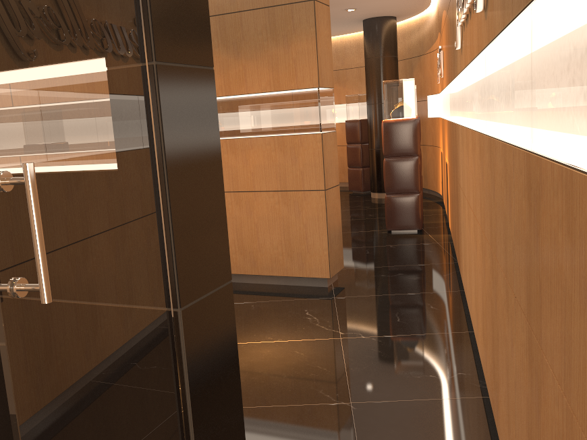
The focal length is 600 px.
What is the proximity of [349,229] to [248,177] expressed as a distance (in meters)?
3.07

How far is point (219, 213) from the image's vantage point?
95.4 inches

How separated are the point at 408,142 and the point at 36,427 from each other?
686 cm

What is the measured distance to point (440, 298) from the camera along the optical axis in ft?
16.8

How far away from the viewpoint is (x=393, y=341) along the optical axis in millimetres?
4234

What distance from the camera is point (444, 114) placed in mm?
8150

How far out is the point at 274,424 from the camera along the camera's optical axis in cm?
318

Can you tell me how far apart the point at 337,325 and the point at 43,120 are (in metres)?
3.48

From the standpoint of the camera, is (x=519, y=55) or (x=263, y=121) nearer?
(x=519, y=55)

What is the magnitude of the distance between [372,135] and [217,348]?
9292 millimetres

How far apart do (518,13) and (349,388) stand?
7.81 feet

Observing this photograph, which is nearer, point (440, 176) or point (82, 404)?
point (82, 404)

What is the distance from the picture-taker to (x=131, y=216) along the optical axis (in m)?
1.88

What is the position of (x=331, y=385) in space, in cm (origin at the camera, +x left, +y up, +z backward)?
(-23, -99, -359)

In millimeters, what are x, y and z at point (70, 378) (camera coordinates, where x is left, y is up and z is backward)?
(577, -410, -1534)

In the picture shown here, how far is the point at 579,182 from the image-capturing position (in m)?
1.16

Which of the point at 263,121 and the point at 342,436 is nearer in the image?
the point at 342,436

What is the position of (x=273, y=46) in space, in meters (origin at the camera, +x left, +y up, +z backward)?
(0.18, 1.57, -5.39)

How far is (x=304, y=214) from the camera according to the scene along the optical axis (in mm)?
5573

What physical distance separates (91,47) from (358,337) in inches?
124

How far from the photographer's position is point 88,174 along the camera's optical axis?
5.39 ft

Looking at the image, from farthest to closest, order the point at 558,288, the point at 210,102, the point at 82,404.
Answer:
1. the point at 210,102
2. the point at 82,404
3. the point at 558,288

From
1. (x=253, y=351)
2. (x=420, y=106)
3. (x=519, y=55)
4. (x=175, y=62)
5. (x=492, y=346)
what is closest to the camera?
(x=519, y=55)
